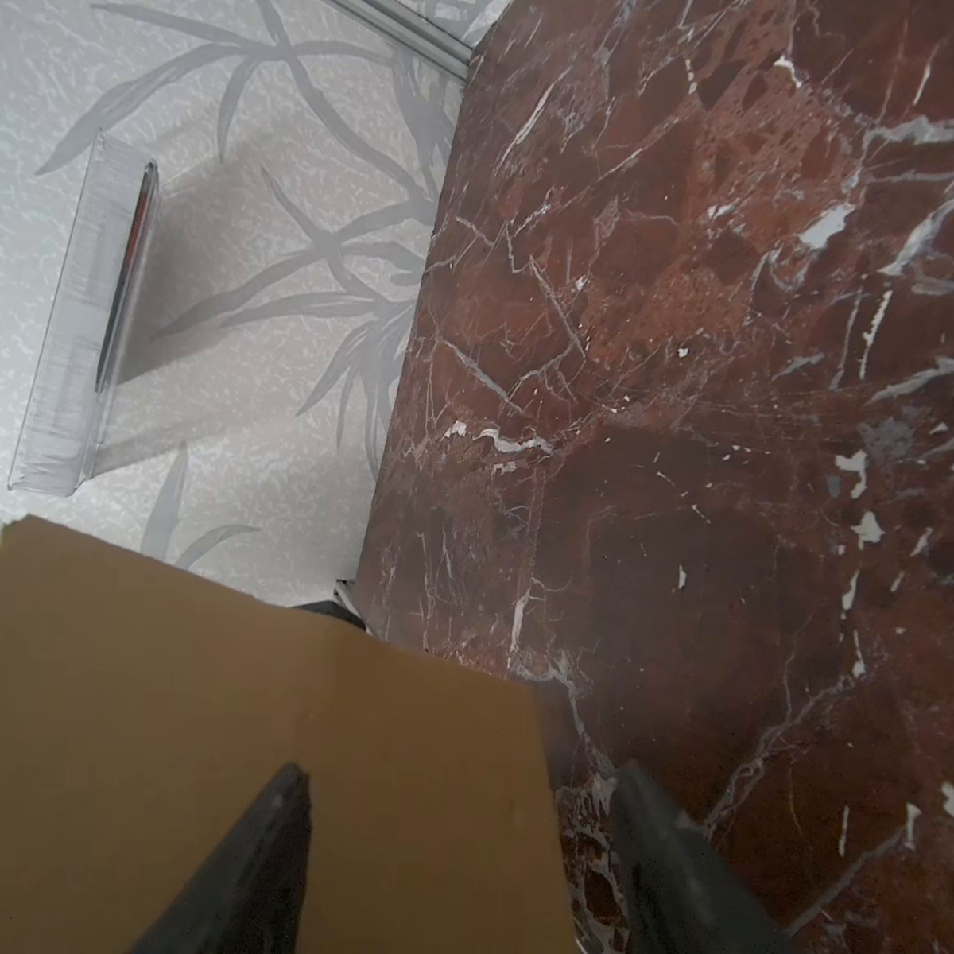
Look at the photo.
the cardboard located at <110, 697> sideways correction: 3 in left
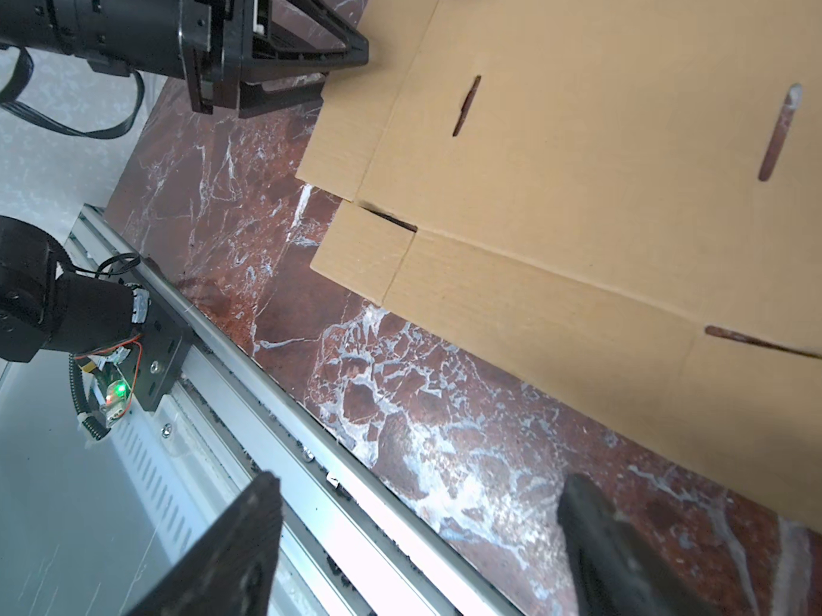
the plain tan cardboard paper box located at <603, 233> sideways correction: 3 in right
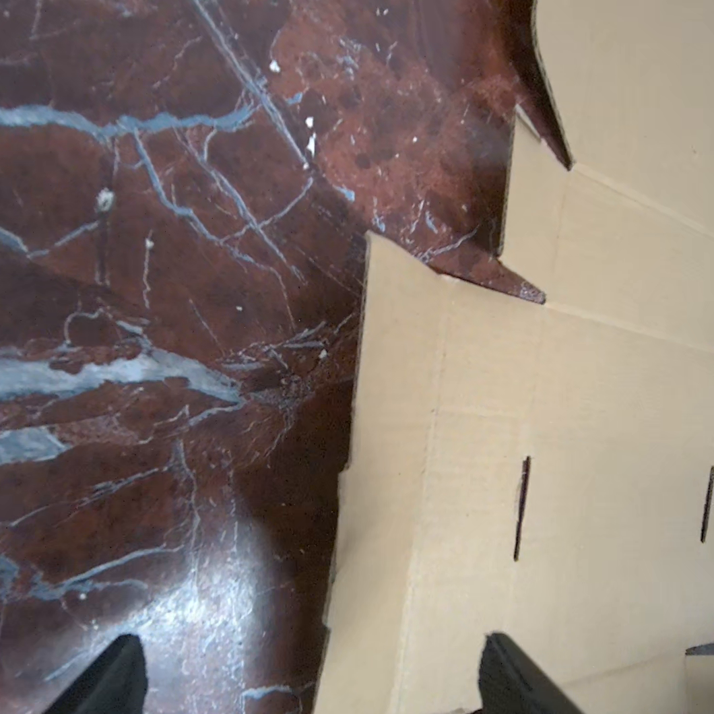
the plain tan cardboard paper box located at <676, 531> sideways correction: 8 in right
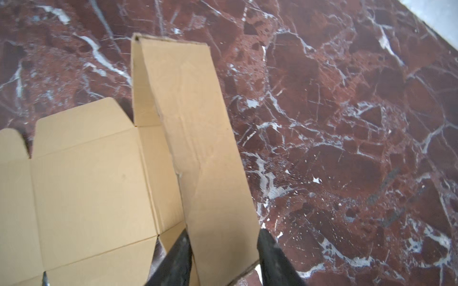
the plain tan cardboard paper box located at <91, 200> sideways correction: 7 in left
